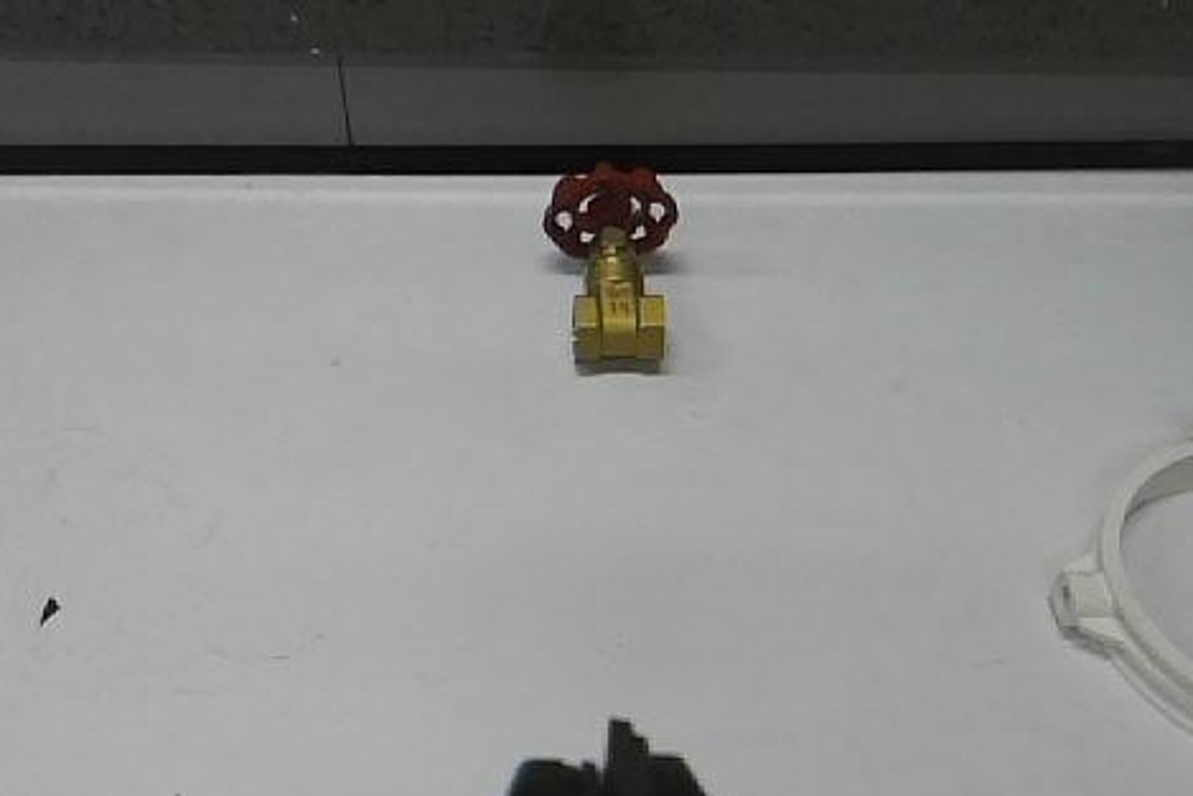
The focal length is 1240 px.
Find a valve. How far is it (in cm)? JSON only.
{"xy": [609, 214], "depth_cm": 48.5}
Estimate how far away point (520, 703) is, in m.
0.377
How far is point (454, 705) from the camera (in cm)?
37.6
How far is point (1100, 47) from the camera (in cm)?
51.4
